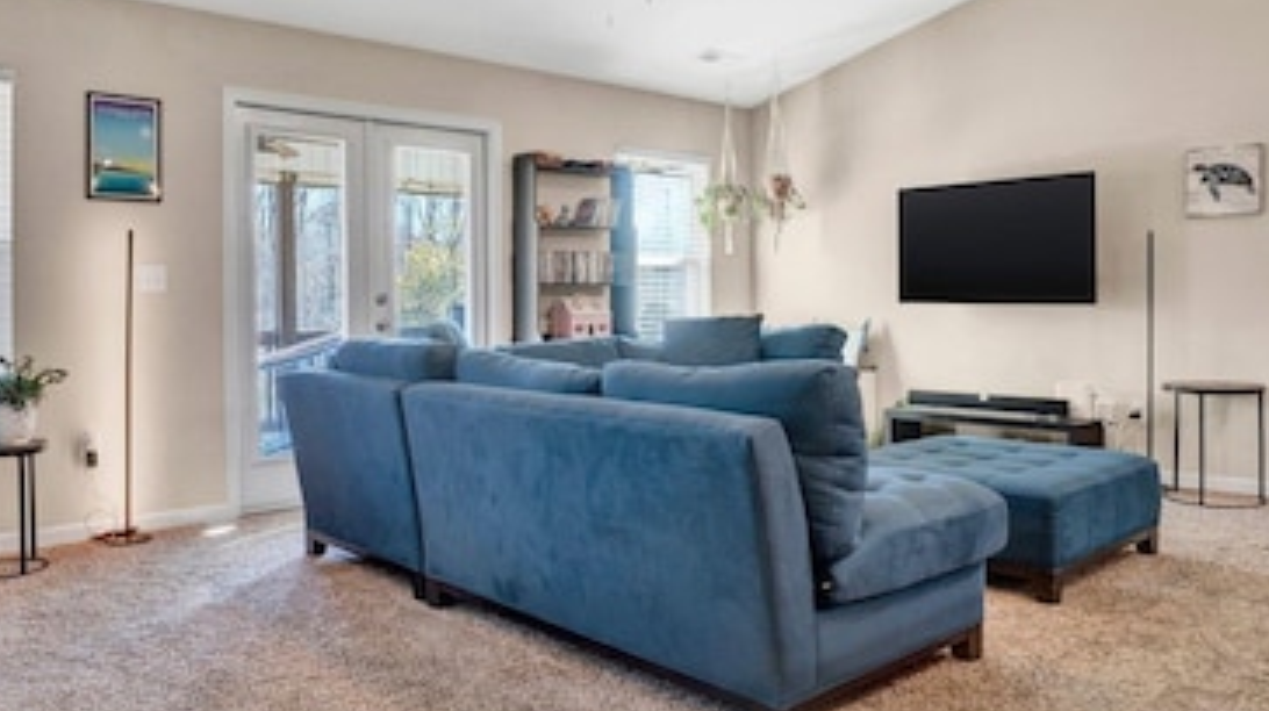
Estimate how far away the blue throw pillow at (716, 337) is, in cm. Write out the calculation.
Opposite edges: (660, 343), (761, 339)
True span ≈ 37.9 cm
Span in pixels = √((761 − 660)² + (343 − 339)²) = 101 px
Focal length ≈ 1040 px
Distance = focal length × true span / span in pixels = 1040 × 37.9 / 101 = 390.3 cm
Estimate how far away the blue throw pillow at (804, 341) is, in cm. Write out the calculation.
Opposite edges: (760, 340), (848, 341)
True span ≈ 32.1 cm
Span in pixels = √((848 − 760)² + (341 − 340)²) = 88 px
Distance = focal length × true span / span in pixels = 1040 × 32.1 / 88 = 379.4 cm
